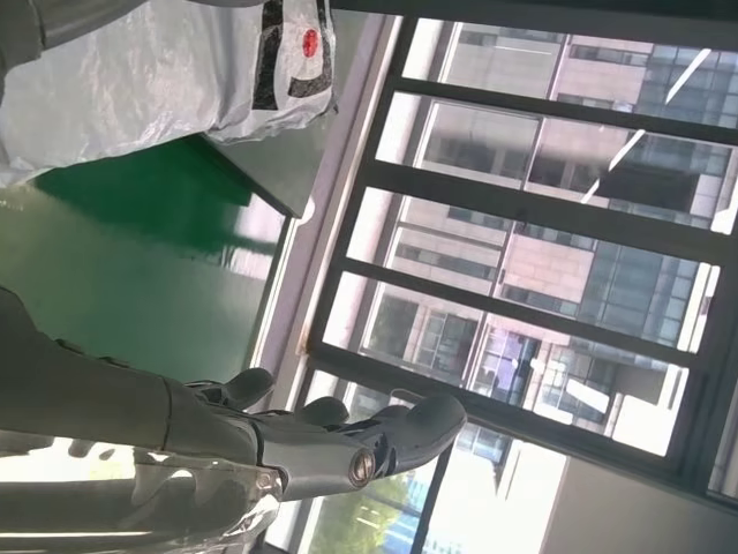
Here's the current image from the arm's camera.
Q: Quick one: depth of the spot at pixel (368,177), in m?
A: Approx. 2.62m.
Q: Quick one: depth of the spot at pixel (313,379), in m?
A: Approx. 2.54m.
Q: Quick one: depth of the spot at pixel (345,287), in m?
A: Approx. 2.56m.
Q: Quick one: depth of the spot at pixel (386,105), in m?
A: Approx. 2.63m.
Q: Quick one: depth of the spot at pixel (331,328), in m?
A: Approx. 2.55m.
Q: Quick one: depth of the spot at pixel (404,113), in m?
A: Approx. 2.63m.
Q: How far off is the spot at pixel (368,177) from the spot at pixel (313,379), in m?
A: Approx. 1.09m.
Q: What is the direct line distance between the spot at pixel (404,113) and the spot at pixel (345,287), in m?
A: Approx. 0.96m.
